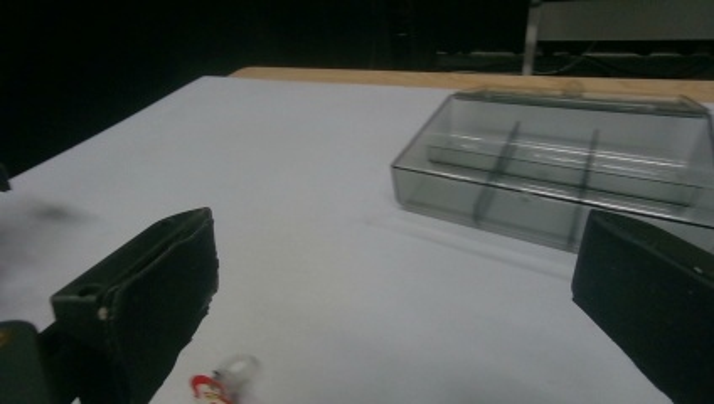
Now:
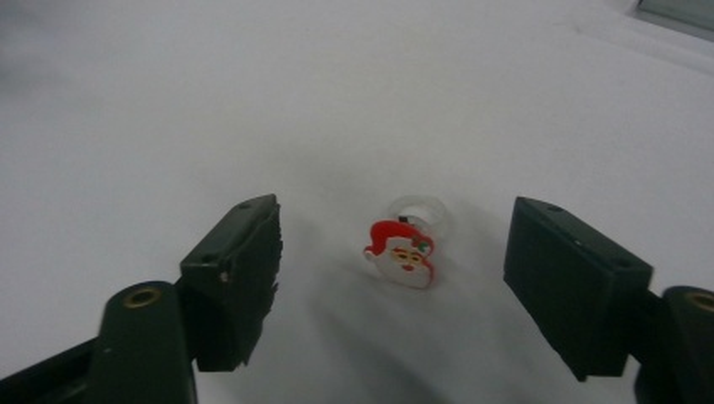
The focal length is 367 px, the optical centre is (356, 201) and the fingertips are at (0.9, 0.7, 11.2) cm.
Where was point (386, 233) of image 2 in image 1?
[196, 383]
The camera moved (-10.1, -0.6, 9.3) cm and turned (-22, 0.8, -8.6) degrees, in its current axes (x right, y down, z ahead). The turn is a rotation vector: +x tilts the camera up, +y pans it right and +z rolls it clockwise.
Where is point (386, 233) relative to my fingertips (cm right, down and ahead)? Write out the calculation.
Same point in image 1: (196, 383)
Lens distortion: small
Without the rotation = (196, 383) rotated by (22, -0.8, 8.6) degrees = (192, 207)
Disparity in x = 192 − 386 = -194 px
Pixels from centre = 192 − 356 = -164 px
Depth = (focal length × move right − pixels from centre × move ahead) / disparity = (367 × (-10.1) − (-164) × 9.3) / (-194) = (-3706.7 − (-1525.2)) / (-194) = -2181.5 / (-194) = 11.2 cm
Right of the camera = (x − centre x) × depth / focal length = (386 − 356) × 11.2 / 367 = 0.9 cm
Down from the camera = (y − centre y) × depth / focal length = (233 − 201) × 11.2 / 367 = 1.0 cm
Offset = (right, down, depth) − fingertips = (0.9, 1.0, 11.2) − (0.9, 0.7, 11.2) = (0.0, 0.3, 0.0) cm
Is that point where the fingertips would close? yes
